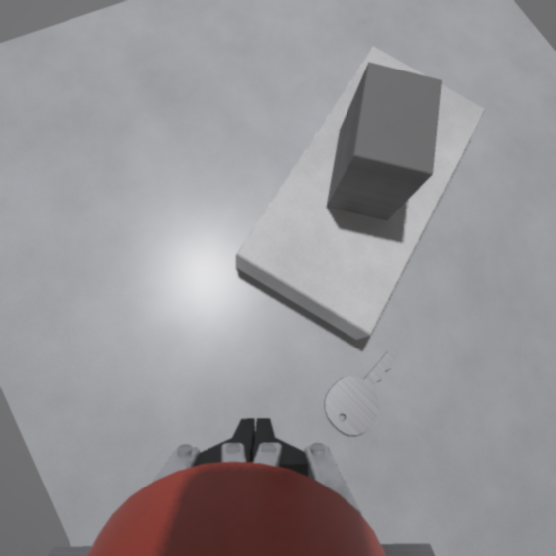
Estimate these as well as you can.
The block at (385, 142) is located 125 millimeters from the end effector's fingertips.
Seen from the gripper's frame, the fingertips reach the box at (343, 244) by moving 41 millimeters right, 62 millimeters up and 70 millimeters forward.
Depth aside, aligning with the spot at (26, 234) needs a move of 126 millimeters left and 67 millimeters up.
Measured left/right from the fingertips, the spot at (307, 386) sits 23 millimeters right.
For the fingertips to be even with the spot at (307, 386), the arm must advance 61 millimeters.
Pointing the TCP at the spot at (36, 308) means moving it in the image up.
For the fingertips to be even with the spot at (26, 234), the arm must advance 77 millimeters.
